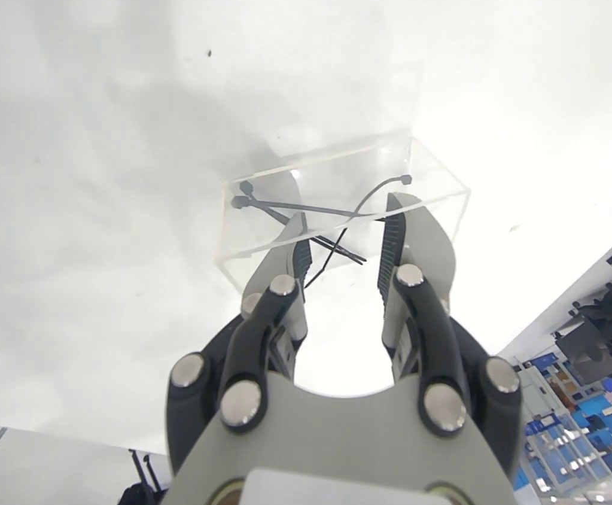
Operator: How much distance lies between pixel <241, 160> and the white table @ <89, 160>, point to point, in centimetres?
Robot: ~5.0 centimetres
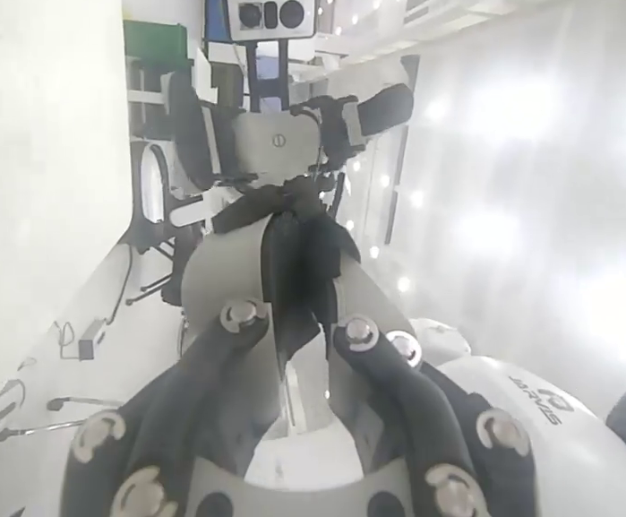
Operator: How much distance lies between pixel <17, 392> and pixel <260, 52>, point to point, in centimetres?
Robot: ~187.3 centimetres
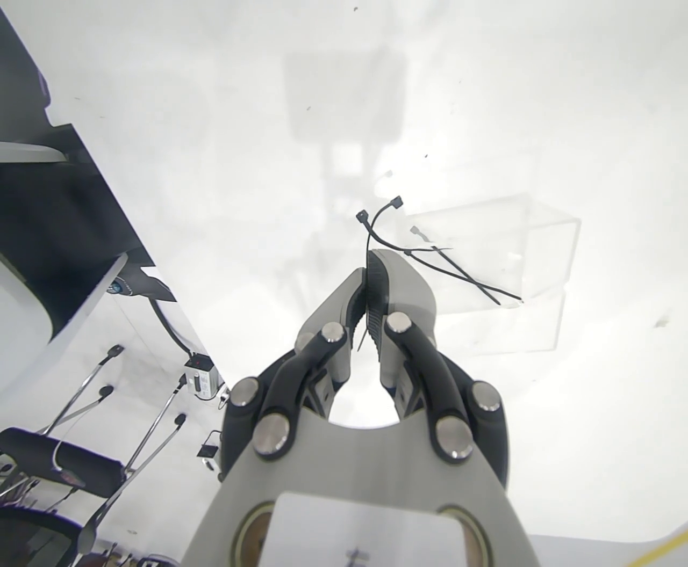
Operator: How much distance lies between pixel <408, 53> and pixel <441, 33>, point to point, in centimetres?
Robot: ~1.7 centimetres
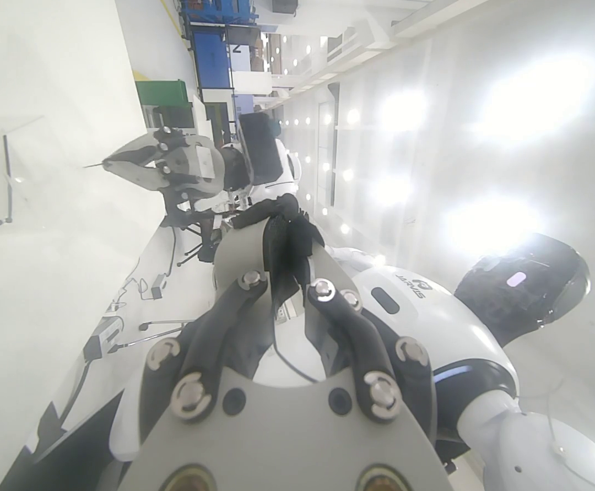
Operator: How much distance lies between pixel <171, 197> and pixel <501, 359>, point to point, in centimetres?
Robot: ~52.8 centimetres
